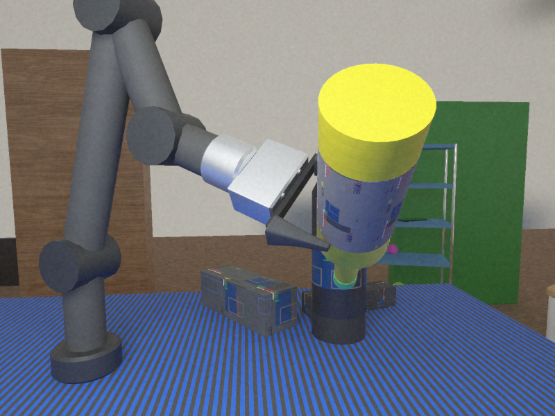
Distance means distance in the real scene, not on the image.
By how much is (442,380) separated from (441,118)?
2.161 m

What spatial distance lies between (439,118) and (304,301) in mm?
2020

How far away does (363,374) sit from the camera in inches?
19.63

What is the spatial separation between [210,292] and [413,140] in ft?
1.877

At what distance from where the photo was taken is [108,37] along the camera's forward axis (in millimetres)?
428

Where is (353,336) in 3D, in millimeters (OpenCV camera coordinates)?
(117, 198, 584)

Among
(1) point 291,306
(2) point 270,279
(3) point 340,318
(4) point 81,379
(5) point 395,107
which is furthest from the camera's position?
(2) point 270,279

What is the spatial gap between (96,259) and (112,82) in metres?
0.220

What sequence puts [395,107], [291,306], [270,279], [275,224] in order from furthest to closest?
[270,279], [291,306], [275,224], [395,107]

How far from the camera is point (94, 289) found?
19.43 inches

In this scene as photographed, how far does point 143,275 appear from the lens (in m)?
2.154

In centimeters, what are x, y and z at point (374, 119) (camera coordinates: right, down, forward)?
(6.2, -5.6, 24.2)

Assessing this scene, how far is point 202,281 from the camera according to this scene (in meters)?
0.750

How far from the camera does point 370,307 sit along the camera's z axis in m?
0.721

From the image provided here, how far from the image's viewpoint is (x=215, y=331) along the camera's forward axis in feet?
2.081

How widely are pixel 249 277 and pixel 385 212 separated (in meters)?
0.439

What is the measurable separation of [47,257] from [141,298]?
347 millimetres

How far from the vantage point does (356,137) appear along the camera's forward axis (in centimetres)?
23.5

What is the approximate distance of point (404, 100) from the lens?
25.0cm

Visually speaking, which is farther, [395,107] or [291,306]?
[291,306]

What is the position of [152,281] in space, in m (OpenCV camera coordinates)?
(-0.744, 0.435, 2.262)

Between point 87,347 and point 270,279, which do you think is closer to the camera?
point 87,347

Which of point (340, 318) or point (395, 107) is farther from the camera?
point (340, 318)
